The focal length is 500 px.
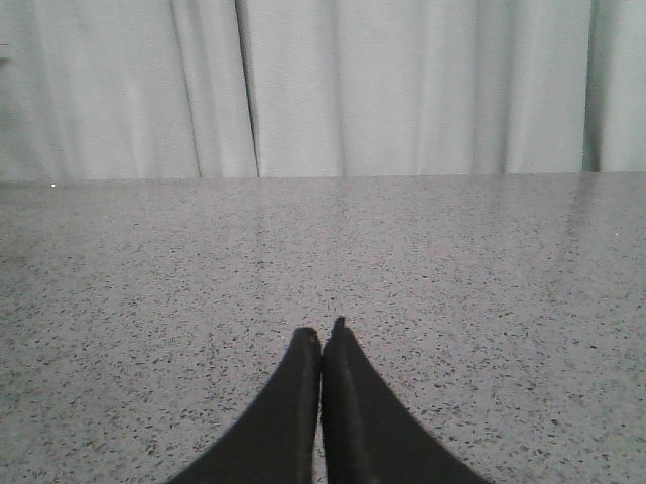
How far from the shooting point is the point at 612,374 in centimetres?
25.7

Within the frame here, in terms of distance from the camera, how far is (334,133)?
0.589m

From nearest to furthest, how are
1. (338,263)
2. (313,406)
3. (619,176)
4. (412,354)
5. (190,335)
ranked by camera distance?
(313,406) → (412,354) → (190,335) → (338,263) → (619,176)

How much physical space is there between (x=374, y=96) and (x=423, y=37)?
0.270 feet

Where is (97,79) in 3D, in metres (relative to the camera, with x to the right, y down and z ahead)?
(-0.255, -0.161, 0.565)

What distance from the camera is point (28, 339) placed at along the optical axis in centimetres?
29.8

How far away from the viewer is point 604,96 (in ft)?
1.921

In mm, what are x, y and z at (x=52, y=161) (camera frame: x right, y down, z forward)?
(-324, -72, 601)

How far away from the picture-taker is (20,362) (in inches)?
10.91

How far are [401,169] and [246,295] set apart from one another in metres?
0.323

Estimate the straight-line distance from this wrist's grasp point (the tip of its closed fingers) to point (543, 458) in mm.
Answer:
145

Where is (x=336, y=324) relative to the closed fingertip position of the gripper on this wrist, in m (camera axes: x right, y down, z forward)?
(0.008, 0.027, 0.178)

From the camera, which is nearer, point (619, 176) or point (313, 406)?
point (313, 406)

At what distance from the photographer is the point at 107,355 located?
0.922 ft

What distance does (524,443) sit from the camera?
216 mm

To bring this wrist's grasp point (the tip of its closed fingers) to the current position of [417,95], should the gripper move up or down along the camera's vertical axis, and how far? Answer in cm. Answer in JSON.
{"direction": "up", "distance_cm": 17.7}

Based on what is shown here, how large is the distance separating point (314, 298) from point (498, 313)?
0.385ft

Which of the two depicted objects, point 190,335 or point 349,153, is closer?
point 190,335

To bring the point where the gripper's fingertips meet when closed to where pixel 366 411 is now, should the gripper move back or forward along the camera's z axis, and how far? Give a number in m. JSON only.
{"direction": "back", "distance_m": 0.038}

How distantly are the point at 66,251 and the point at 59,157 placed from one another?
0.232m

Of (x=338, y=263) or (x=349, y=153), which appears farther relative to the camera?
(x=349, y=153)

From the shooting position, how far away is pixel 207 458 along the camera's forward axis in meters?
0.065

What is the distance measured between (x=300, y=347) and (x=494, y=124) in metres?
0.556

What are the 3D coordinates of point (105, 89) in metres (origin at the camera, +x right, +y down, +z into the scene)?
(-0.248, -0.151, 0.569)

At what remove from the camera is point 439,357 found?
27.2cm

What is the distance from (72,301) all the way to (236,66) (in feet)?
1.064

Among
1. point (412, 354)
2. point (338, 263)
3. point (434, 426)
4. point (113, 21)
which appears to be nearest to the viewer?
point (434, 426)
